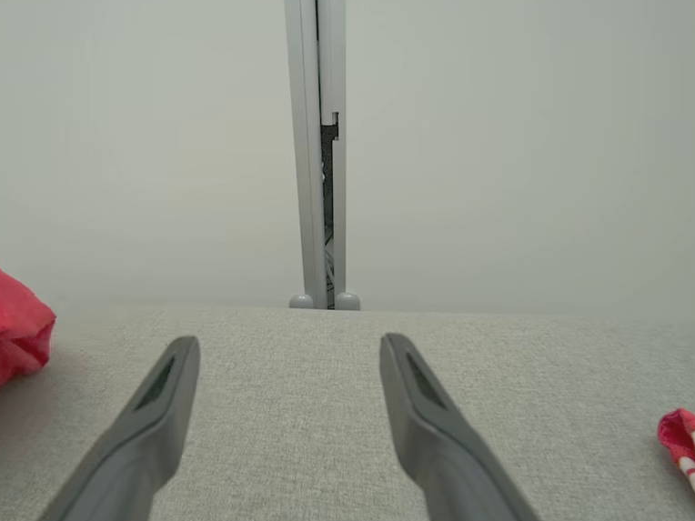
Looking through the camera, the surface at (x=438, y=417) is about 80 millimetres away.
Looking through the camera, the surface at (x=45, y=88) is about 609 millimetres away.
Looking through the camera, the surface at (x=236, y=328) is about 372 millimetres away.
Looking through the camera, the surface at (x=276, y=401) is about 274 millimetres away.
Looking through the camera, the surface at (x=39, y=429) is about 240 millimetres away.
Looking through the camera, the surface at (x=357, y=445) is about 241 millimetres away.
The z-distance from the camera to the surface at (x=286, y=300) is 722 millimetres.
